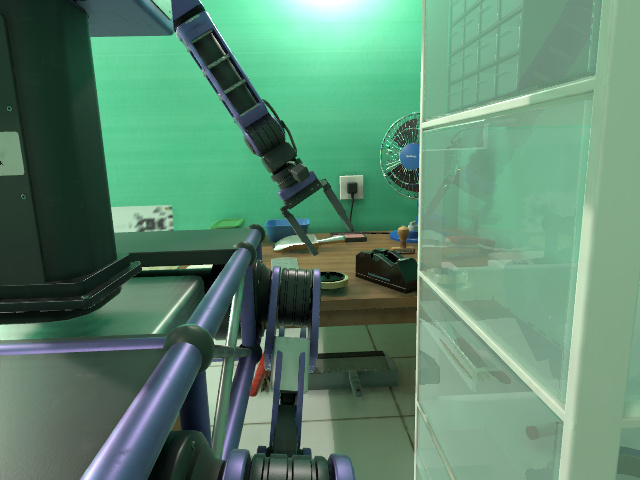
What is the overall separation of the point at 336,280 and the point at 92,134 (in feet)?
1.89

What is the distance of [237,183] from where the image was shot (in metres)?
1.53

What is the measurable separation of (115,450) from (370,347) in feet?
4.19

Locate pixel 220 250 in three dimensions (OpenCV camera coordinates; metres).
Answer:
(-0.128, 0.014, 0.557)

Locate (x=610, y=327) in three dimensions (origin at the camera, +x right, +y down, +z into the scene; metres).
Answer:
(0.183, 0.055, 0.272)

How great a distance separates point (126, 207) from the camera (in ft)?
5.00

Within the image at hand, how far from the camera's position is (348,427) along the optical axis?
3.271 ft

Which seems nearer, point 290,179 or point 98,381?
point 98,381

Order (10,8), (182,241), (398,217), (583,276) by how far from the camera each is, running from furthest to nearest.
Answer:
1. (398,217)
2. (182,241)
3. (10,8)
4. (583,276)

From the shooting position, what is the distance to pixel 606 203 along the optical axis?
25.7cm

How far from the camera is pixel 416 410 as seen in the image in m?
0.70

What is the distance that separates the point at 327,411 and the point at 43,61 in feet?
3.12

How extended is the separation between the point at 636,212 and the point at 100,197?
410mm

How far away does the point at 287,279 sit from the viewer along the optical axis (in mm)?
636

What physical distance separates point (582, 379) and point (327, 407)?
87.7 cm

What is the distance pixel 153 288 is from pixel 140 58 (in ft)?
3.96

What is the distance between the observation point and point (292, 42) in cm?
144.5

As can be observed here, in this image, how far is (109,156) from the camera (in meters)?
1.49

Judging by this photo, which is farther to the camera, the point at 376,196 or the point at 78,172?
the point at 376,196

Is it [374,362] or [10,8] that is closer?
[10,8]

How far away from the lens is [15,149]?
0.32m

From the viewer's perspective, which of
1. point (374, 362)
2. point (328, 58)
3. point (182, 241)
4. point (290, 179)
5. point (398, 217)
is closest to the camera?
point (182, 241)

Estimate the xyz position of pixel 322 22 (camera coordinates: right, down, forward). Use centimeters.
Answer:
(0.8, -72.3, 143.8)
